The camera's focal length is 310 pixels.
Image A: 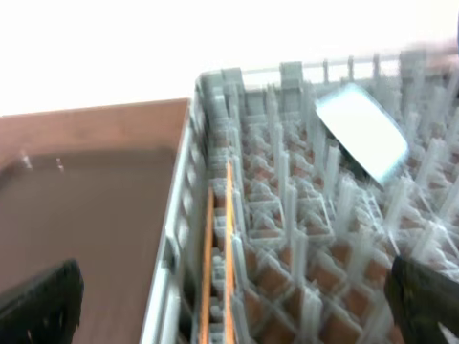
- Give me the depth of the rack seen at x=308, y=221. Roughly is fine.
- 14 inches
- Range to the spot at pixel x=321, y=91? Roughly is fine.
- 19 inches
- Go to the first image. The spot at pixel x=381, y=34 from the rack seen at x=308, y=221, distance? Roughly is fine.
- 15 inches
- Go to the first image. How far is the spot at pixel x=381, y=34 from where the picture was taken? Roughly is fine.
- 21 inches
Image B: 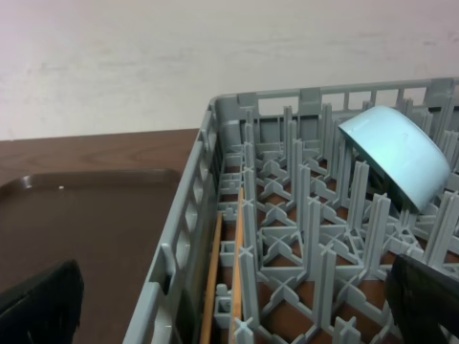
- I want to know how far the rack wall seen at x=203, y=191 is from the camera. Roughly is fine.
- 13 inches
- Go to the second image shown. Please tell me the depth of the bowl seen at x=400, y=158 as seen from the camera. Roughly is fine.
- 11 inches
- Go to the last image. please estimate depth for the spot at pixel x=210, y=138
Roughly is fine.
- 15 inches
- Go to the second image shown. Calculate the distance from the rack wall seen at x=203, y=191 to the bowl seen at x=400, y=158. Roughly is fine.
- 7 inches
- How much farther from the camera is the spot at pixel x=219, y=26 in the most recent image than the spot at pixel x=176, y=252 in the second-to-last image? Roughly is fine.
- 10 inches
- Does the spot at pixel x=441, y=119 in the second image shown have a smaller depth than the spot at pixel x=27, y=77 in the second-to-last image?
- Yes
